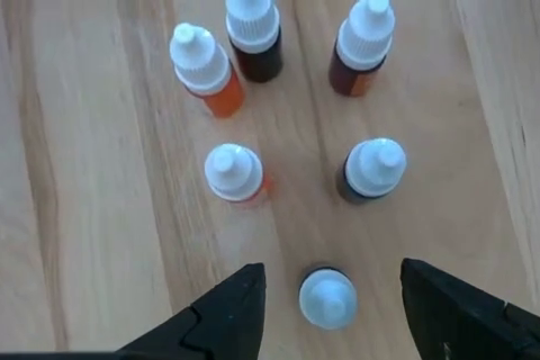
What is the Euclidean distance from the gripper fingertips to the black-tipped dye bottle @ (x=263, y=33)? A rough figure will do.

approx. 8 centimeters

